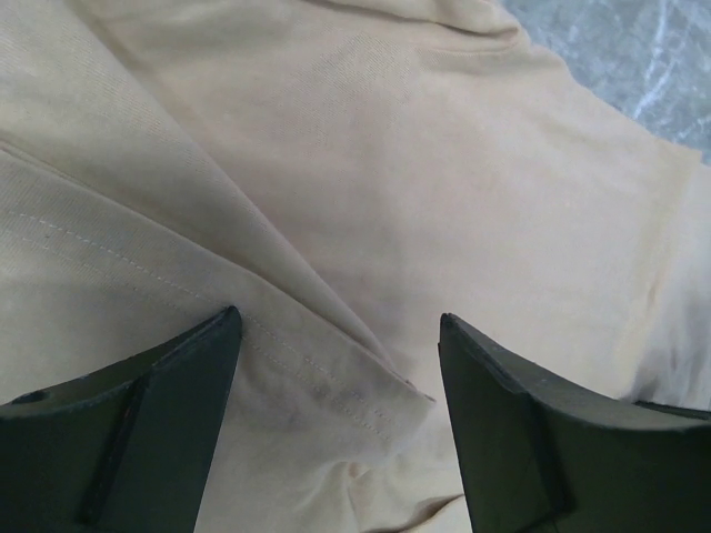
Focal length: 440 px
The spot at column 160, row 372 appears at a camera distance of 9.2 cm.
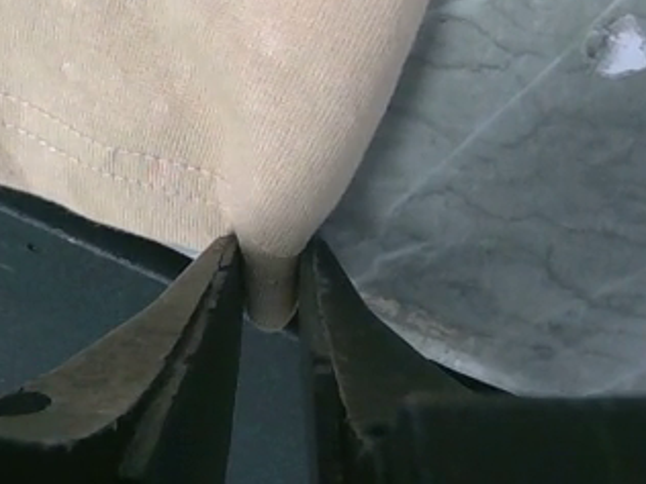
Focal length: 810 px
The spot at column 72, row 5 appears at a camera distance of 12.4 cm.
